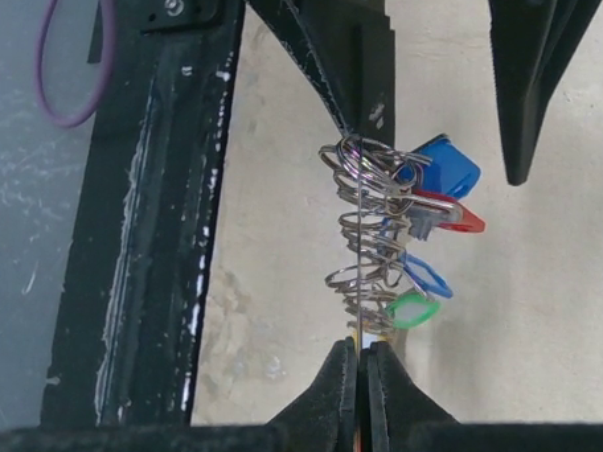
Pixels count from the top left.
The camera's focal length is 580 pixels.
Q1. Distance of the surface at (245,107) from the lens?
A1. about 15.6 inches

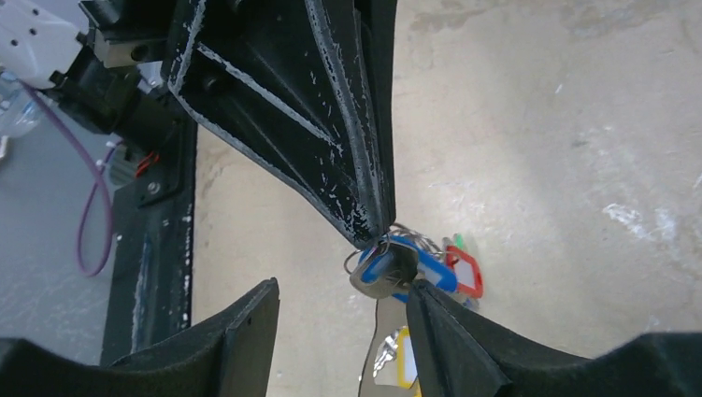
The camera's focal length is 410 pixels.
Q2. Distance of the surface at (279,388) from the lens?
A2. about 12.6 inches

